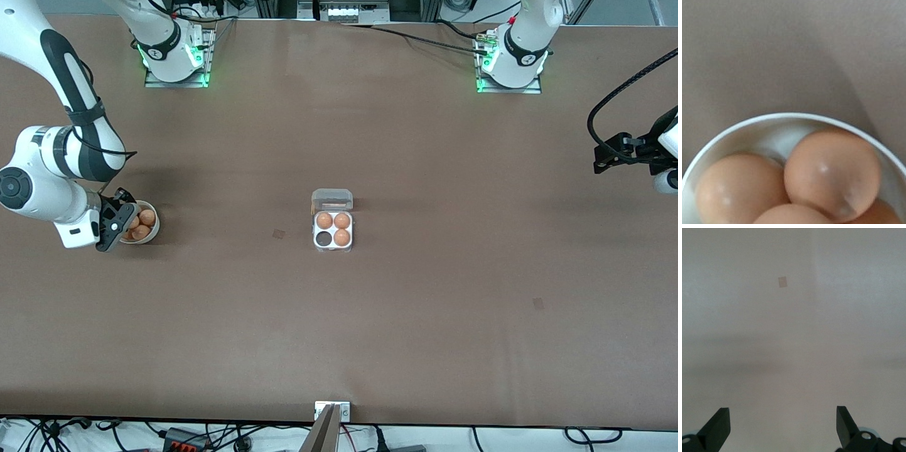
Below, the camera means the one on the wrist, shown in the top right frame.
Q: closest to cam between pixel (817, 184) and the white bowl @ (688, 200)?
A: pixel (817, 184)
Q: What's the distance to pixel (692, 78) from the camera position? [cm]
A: Pixel (692, 78) sits about 22.0 cm away.
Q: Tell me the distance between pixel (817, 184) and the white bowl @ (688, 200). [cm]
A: 6.4 cm or so.
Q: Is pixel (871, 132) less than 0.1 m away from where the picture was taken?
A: no
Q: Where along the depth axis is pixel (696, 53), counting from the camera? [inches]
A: Approximately 8.5 in.
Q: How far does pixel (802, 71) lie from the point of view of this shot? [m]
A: About 0.204 m.
